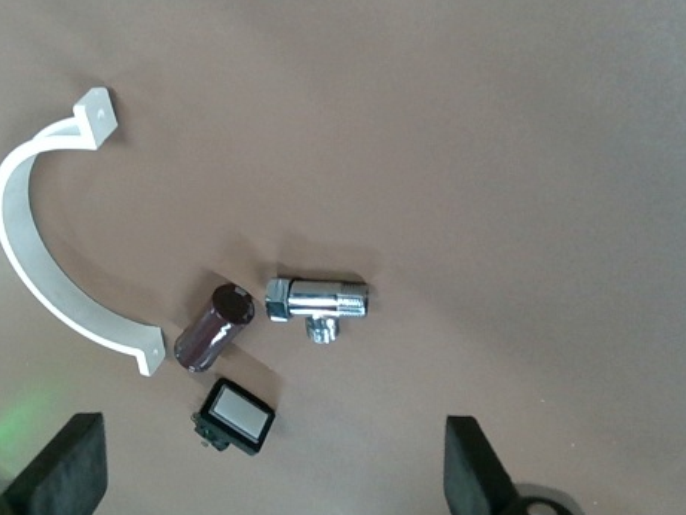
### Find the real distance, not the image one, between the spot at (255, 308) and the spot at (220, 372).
74 millimetres.

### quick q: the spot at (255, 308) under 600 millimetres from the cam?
Yes.

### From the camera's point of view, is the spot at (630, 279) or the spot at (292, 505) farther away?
The spot at (292, 505).

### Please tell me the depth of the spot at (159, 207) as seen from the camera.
339 millimetres.

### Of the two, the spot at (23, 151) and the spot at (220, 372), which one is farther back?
The spot at (220, 372).

